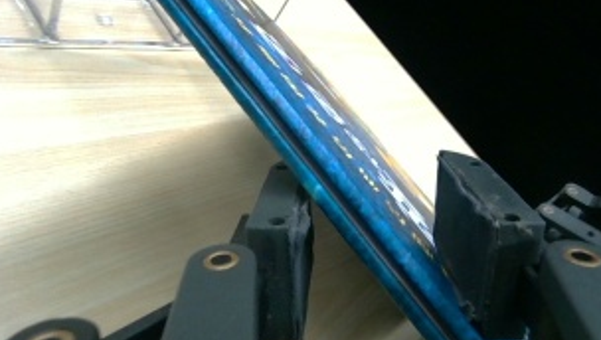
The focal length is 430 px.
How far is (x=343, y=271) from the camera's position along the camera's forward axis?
264 millimetres

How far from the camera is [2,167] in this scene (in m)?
0.198

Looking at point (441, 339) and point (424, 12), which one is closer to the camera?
point (441, 339)

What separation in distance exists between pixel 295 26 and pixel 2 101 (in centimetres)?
27.9

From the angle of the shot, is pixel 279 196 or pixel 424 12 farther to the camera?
pixel 424 12

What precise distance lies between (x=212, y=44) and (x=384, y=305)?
21.4 centimetres

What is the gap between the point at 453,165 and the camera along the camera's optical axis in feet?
0.308

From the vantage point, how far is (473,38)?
76.1 centimetres

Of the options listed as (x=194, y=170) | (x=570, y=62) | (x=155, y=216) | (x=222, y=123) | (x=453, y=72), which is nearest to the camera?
(x=155, y=216)

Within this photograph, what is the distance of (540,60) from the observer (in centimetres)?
70.4

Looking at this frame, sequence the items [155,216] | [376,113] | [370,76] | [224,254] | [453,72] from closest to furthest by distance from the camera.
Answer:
[224,254]
[155,216]
[376,113]
[370,76]
[453,72]

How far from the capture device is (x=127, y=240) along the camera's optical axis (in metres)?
0.207

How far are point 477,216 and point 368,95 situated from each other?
361mm

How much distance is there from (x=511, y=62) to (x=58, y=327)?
2.681 ft

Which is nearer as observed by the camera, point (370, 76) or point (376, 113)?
point (376, 113)

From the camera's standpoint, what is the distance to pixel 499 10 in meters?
0.723

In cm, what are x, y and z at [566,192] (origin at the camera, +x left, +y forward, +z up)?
(-15.1, 23.1, -1.3)

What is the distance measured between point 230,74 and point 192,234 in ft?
0.479

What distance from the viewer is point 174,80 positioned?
289 mm

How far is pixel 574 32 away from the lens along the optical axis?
0.662 m

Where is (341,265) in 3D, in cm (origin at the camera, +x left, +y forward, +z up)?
(-2.6, 26.6, -5.9)

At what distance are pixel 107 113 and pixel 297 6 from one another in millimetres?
282

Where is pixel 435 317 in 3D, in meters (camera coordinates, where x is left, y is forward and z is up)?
(-0.027, 0.084, -0.029)
